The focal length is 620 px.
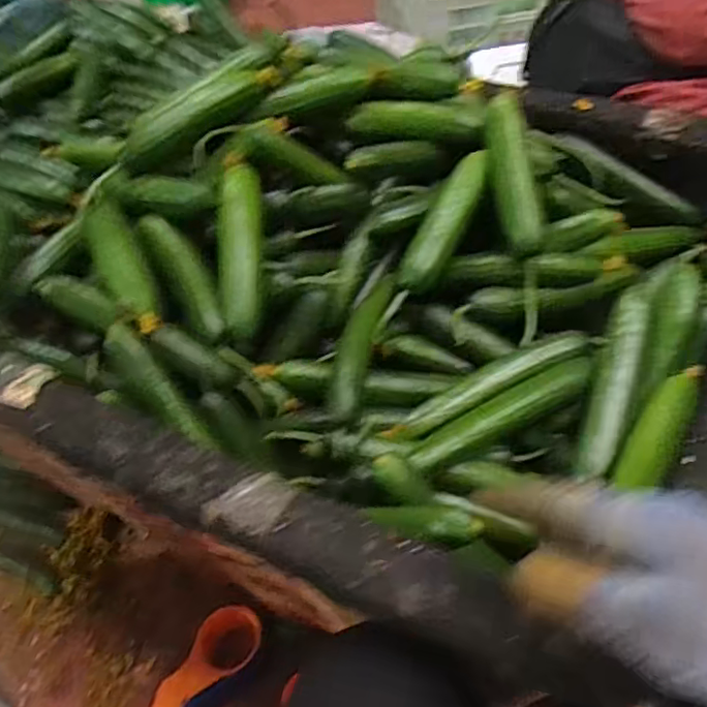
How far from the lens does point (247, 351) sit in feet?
1.790

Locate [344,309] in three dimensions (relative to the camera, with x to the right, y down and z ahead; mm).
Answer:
(-9, -43, 607)

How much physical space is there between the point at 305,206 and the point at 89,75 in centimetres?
27.2

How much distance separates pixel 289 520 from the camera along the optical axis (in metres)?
0.387

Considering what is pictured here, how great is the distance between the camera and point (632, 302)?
1.735 ft

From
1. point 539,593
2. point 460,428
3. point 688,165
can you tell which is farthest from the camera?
point 688,165

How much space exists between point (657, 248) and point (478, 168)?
0.235 meters

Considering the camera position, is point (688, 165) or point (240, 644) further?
point (240, 644)

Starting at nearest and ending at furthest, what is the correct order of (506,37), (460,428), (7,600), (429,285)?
(460,428) < (429,285) < (7,600) < (506,37)

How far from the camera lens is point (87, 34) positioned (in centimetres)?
82.7

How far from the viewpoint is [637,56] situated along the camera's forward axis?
81.1cm

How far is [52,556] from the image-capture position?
3.007 feet

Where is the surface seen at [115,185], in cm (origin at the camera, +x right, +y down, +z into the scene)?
(-22.6, -15.9, 59.1)

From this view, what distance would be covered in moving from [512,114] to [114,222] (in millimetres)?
379

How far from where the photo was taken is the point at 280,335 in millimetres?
566

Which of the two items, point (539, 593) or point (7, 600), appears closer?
point (539, 593)

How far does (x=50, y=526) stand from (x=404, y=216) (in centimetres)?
71.9

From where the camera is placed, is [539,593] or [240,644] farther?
[240,644]

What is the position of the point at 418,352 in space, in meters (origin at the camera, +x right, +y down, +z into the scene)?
(0.062, 0.000, 0.602)

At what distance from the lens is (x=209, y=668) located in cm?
75.7

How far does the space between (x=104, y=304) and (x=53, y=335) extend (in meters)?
0.162

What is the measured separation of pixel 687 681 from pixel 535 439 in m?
0.315

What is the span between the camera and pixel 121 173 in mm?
591
